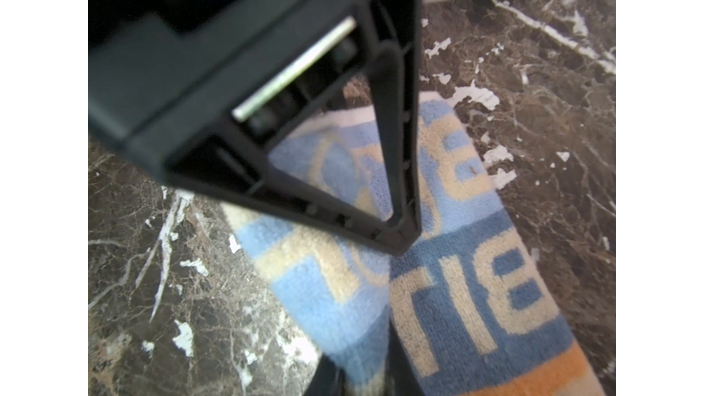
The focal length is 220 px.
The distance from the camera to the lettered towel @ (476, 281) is 0.115 metres.
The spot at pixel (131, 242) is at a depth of 0.153 metres.
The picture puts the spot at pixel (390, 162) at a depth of 0.071 metres.
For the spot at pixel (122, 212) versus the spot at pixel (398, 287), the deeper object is the spot at pixel (122, 212).
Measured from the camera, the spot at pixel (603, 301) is 0.111 metres away.
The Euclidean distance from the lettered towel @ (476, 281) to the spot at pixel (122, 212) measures 0.229 metres.
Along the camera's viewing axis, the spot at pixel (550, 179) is 0.127 metres out.
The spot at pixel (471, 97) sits 0.144 metres from the camera.
